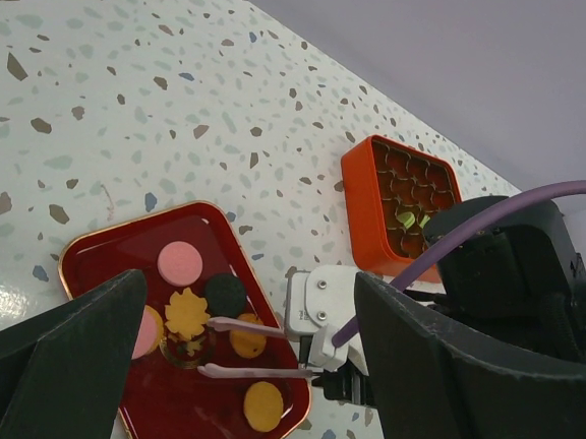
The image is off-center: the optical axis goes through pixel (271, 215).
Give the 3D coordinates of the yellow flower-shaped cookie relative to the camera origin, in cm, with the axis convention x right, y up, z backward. [-7.7, -9.0, -36.0]
